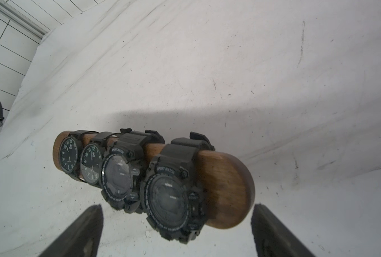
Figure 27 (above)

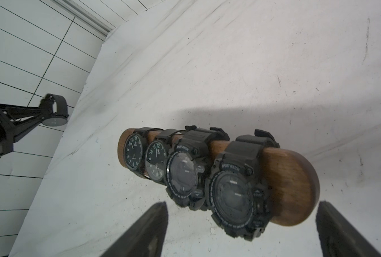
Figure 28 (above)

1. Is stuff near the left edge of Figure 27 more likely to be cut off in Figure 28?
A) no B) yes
A
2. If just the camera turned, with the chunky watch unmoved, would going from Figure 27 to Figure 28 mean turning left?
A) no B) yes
B
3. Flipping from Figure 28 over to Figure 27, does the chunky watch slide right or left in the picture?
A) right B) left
B
